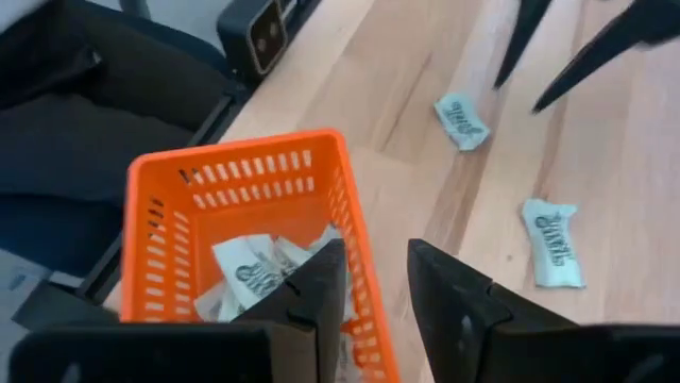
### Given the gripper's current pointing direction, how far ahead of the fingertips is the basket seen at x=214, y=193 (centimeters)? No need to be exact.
10 centimeters.

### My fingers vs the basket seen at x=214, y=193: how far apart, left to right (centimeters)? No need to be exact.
9 centimeters left.

